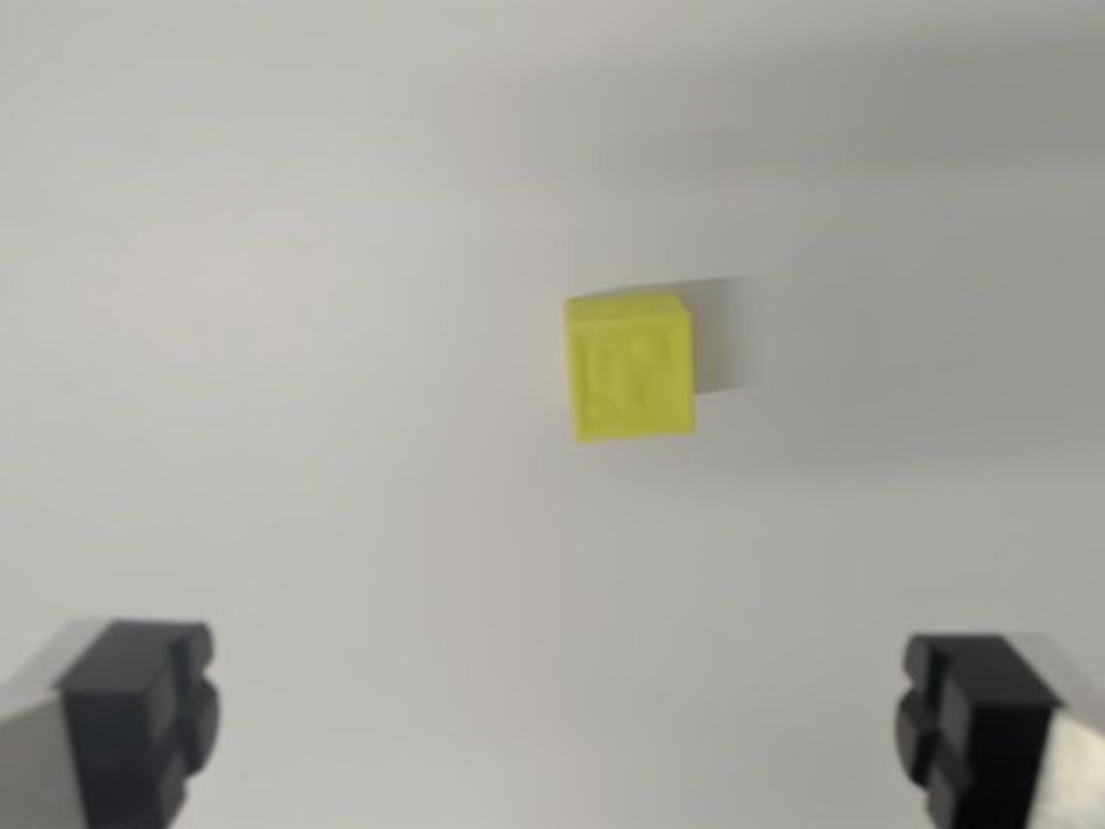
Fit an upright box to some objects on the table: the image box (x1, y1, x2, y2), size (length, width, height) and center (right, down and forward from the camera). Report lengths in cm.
1. yellow block: [565, 294, 694, 442], [5.7, 5.2, 5.2], [3.4, -2.5, 40.2] cm

